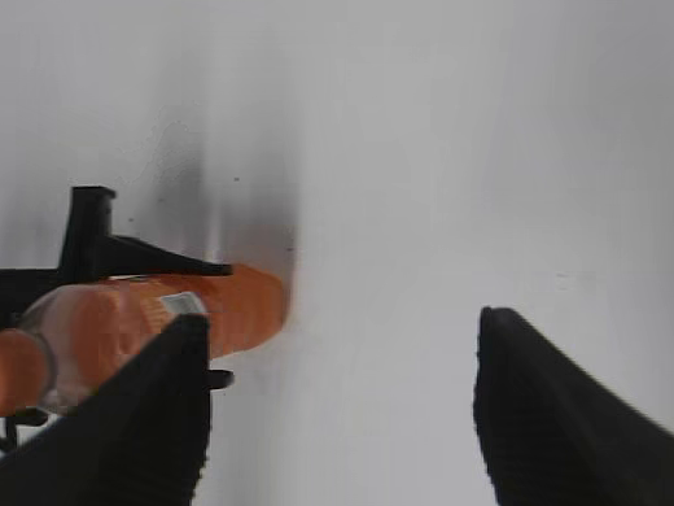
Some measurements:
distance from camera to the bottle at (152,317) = 0.295 m.
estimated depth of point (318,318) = 0.444 m.
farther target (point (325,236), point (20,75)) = Point (20,75).
